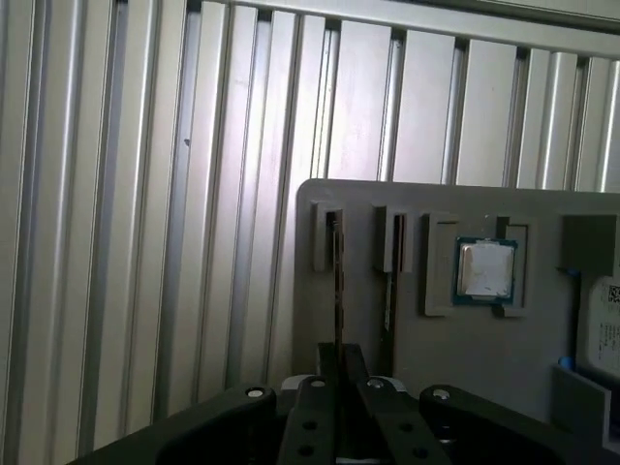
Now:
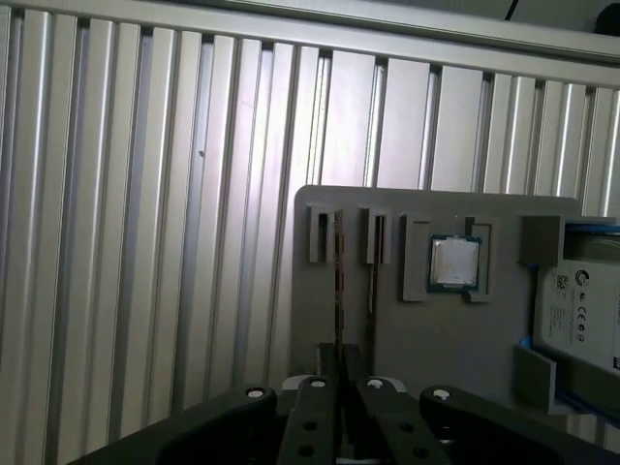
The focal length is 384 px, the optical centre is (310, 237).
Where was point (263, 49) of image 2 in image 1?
[259, 19]
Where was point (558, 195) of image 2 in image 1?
[604, 191]
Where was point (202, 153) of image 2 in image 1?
[188, 141]
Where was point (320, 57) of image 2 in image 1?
[326, 29]
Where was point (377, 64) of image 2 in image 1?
[393, 37]
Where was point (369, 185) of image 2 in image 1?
[384, 179]
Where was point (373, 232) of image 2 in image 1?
[391, 235]
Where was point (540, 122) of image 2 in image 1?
[582, 106]
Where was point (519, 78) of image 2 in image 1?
[559, 55]
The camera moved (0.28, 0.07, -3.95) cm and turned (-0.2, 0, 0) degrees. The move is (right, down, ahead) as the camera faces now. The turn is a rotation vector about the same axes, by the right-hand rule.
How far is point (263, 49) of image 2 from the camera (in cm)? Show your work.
In image 1: (259, 19)
Lens distortion: small
Without the rotation = (259, 19) rotated by (0.2, 0, 0) degrees = (259, 17)
Parallax in y = 17 - 49 = -32 px
Pixels from centre = 17 - 237 = -220 px
Depth = (focal length × move down - pixels from centre × move ahead) / parallax = (384 × 0.07 - (-220) × (-3.95)) / (-32) = (26.88 - 869) / (-32) = -842.12 / (-32) = 26.3 cm
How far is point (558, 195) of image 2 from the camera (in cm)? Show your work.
In image 1: (604, 191)
Lens distortion: small
Without the rotation = (604, 191) rotated by (0.2, 0, 0) degrees = (604, 190)
Parallax in x = 604 - 558 = 46 px
Pixels from centre = 604 - 310 = 294 px
Depth = (focal length × move right - pixels from centre × move ahead) / parallax = (384 × 0.28 - 294 × (-3.95)) / 46 = (107.52 - (-1161.3)) / 46 = 1268.82 / 46 = 27.6 cm
